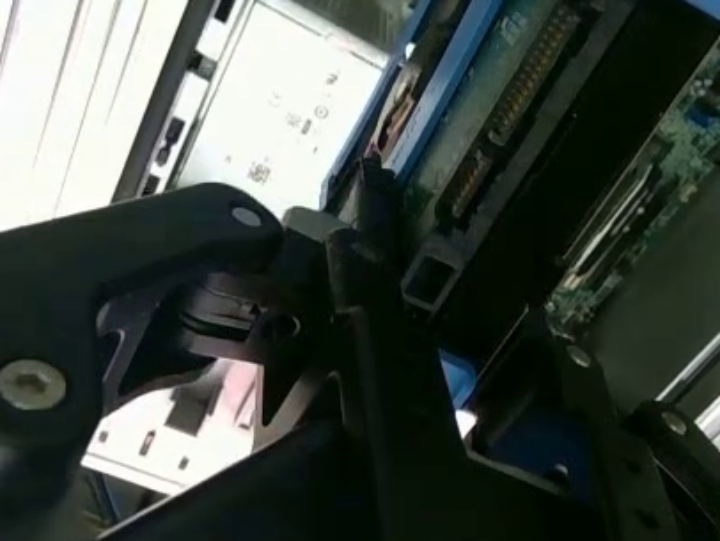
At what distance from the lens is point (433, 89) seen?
0.154m

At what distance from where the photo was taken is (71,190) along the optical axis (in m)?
0.554

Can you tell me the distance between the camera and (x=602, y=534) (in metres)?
0.081

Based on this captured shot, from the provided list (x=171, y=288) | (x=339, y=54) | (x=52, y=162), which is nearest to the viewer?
(x=171, y=288)

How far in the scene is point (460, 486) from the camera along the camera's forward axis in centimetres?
7.5

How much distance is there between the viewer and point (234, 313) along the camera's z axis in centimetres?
10.9

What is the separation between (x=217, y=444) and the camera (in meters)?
0.684

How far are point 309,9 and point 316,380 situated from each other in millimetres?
267

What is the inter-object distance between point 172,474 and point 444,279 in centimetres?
64.8

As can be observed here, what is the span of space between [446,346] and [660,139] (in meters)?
0.429

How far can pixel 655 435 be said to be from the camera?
114mm

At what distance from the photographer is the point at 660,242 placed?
524 millimetres

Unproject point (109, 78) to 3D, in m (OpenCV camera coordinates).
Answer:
(-0.178, -0.137, 0.509)

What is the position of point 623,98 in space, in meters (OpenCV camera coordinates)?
(0.040, -0.026, 0.106)

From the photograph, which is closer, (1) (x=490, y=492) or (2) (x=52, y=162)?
(1) (x=490, y=492)

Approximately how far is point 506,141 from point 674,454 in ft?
0.189

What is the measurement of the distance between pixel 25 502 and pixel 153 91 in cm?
29.7

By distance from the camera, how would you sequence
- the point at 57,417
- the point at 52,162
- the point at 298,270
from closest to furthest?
the point at 57,417 → the point at 298,270 → the point at 52,162

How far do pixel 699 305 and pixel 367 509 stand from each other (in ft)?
1.375

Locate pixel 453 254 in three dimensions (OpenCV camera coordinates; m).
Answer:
(0.016, -0.003, 0.122)

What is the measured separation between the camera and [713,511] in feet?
0.334

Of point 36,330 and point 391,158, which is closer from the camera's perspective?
point 36,330

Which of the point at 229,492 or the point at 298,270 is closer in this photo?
the point at 229,492
